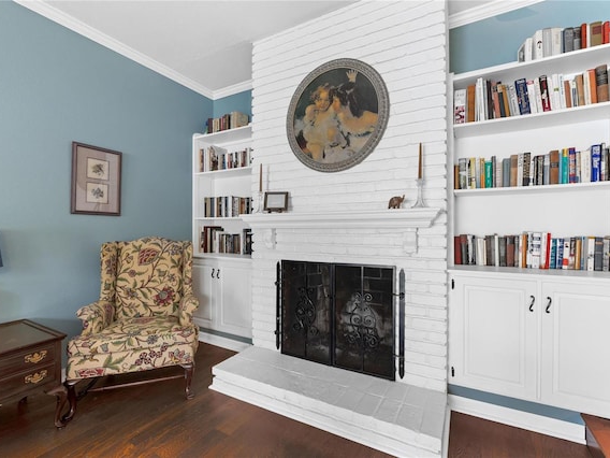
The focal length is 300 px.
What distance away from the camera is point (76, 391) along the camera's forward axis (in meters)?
2.30

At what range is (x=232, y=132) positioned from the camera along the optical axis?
10.8 ft

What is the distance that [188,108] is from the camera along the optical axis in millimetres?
3529

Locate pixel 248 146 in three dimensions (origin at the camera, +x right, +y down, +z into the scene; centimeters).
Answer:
(-66, -96, 350)

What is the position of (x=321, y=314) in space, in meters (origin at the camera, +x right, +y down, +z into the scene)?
(0.14, 0.69, 2.42)

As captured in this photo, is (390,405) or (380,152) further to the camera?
(380,152)

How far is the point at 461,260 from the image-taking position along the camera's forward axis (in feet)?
7.21

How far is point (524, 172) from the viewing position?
1994 millimetres

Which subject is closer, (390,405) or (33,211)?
(390,405)

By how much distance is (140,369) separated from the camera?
209 cm

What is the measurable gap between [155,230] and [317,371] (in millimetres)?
2213

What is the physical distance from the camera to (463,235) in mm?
2210

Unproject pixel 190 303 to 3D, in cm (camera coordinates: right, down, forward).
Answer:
(-90, 59, 238)

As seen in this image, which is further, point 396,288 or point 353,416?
point 396,288

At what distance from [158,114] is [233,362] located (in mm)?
2632

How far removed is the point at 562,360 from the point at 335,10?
9.43 ft

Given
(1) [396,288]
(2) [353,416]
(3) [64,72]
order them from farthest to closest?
(3) [64,72]
(1) [396,288]
(2) [353,416]

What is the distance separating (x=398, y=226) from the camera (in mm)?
2021

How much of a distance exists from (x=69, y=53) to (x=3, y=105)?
27.9 inches

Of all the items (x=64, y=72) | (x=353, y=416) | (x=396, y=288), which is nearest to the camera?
(x=353, y=416)

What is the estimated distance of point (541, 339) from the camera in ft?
5.75

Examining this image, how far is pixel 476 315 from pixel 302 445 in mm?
1348

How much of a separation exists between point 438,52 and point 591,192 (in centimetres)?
139
